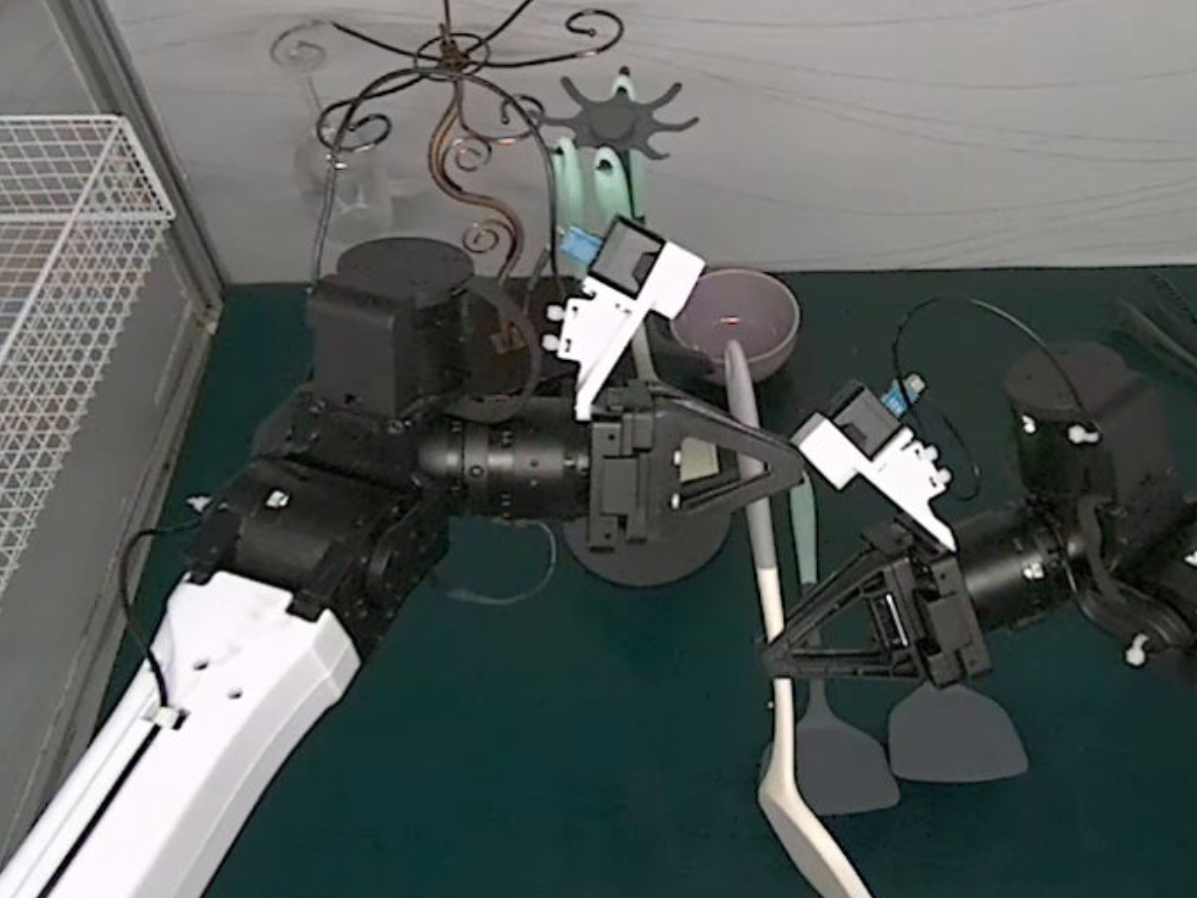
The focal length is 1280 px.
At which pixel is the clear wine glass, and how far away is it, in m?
(347, 185), 1.002 m
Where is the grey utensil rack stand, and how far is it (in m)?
(619, 118), 0.766 m
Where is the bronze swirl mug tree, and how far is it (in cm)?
(489, 158), 101.7 cm
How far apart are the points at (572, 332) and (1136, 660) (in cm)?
29.8
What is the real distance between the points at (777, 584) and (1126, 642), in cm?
16.8
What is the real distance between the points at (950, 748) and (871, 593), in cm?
33.3
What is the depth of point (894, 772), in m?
0.894
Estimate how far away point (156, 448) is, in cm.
116.8
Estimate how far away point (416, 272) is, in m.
0.549
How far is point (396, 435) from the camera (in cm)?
54.0
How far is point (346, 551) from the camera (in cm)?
50.1
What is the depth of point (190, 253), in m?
1.201
